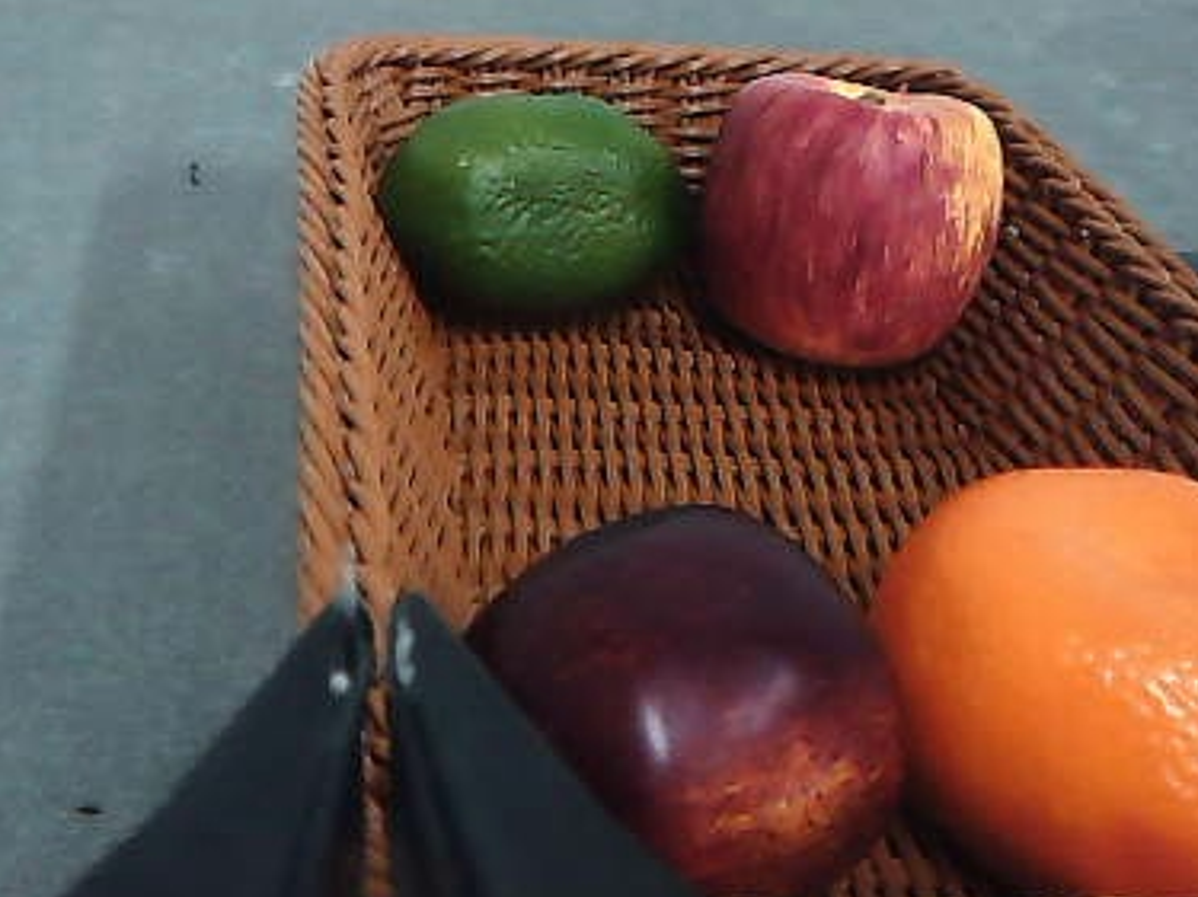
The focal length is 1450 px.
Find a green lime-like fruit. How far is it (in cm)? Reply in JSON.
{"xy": [538, 202], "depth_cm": 35.6}
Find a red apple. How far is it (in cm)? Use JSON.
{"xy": [851, 215], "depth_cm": 33.9}
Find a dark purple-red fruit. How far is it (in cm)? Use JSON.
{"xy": [698, 697], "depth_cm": 20.2}
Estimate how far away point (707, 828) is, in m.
0.197
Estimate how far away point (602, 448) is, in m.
0.344
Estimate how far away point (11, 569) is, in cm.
31.2
